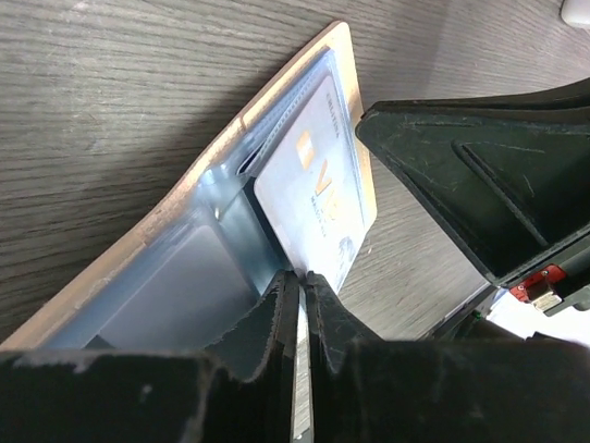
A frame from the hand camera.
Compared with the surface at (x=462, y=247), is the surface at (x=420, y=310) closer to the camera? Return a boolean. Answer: False
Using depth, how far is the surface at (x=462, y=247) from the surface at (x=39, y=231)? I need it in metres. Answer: 0.139
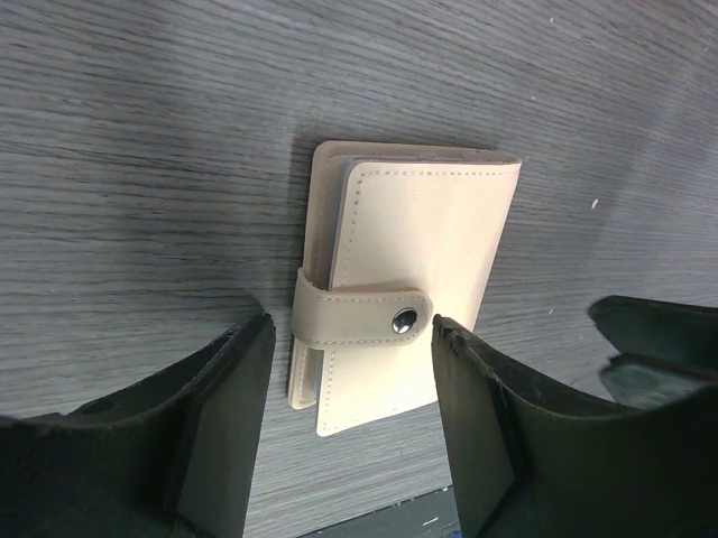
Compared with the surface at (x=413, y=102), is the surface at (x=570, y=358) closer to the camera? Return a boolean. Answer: False
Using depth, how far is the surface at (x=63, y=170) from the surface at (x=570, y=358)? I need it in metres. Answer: 0.280
